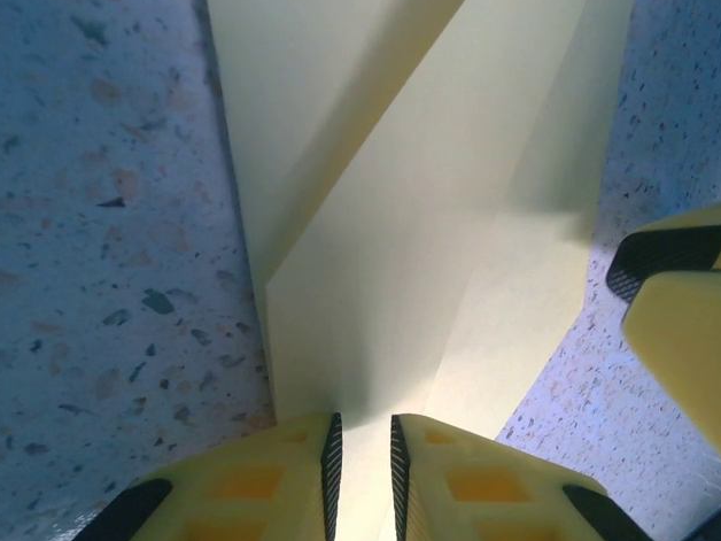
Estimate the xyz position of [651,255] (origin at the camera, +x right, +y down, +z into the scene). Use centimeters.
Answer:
(6.8, -0.3, 10.4)

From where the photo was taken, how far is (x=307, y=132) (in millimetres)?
70

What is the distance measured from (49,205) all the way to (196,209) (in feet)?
0.059

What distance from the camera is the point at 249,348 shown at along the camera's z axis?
0.079 m

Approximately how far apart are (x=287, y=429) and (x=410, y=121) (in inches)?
2.32

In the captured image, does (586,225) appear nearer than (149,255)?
No

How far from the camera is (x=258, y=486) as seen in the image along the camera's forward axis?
0.064 m

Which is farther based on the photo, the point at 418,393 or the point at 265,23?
the point at 418,393

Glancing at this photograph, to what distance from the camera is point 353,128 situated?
0.243 ft

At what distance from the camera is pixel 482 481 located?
67 millimetres

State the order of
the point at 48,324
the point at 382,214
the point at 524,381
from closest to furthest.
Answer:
the point at 48,324, the point at 382,214, the point at 524,381

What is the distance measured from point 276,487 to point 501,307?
0.072m

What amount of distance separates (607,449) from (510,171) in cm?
15.3

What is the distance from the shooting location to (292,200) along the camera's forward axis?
0.239 ft

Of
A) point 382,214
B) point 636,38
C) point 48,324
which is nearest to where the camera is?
point 48,324

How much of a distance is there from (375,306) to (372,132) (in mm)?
34

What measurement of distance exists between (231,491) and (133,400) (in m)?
0.022

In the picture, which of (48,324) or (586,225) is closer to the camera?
(48,324)

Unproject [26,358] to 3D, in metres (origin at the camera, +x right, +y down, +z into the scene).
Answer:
(-0.046, 0.012, 0.061)

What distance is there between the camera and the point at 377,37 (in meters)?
0.070

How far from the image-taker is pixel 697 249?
0.100m

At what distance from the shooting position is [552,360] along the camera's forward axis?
0.137 m

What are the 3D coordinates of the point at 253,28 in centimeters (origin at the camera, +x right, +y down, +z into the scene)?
(-1.5, -3.3, 6.1)
